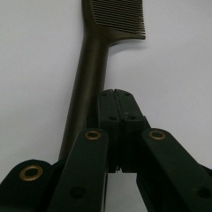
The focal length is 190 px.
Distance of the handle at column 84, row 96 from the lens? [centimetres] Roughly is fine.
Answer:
10cm.
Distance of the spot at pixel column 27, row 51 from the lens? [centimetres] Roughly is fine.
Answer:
14cm.
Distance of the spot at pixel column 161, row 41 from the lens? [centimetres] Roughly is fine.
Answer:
15cm.
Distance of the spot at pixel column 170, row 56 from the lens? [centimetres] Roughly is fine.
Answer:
15cm.
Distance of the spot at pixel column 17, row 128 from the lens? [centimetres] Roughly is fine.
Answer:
12cm.
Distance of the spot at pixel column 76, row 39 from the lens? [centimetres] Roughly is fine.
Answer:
15cm.
